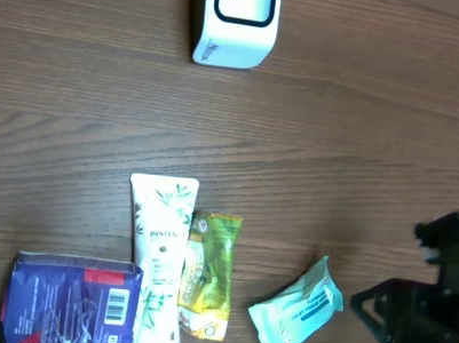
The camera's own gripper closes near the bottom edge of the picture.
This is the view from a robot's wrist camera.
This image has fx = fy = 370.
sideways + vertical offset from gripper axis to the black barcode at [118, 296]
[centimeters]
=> In the gripper's frame, pointing the fingers straight at the black barcode at [118, 296] calls for a shift of 7.0 centimeters to the left and 16.6 centimeters down.
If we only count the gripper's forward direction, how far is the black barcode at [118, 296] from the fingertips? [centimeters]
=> Approximately 20.5 centimeters.
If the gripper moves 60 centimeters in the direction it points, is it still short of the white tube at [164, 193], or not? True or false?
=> False
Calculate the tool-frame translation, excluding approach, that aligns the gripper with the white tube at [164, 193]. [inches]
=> Aligning the claw with the white tube at [164, 193] in the gripper's frame takes 1.3 inches to the left and 4.1 inches down.
